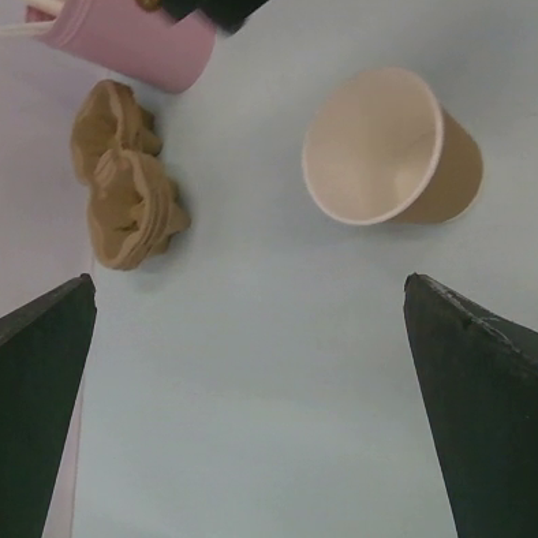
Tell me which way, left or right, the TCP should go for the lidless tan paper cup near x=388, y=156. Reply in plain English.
With respect to the fingers, the lidless tan paper cup near x=388, y=156 is located on the right.

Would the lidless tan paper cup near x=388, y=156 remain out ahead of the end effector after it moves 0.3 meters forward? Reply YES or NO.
NO

